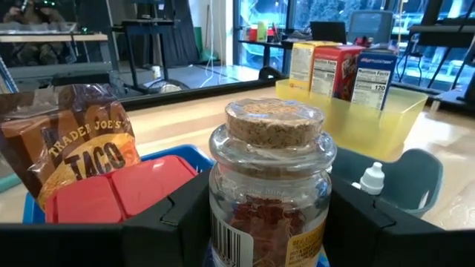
If the robot visits the white cap located at x=372, y=181 first and then the jar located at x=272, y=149, which way does it travel between them, right or left? -> Left
If the jar were in the middle of the frame, which direction, left or right, would the camera turn to put the white cap located at x=372, y=181 there instead? -> Right
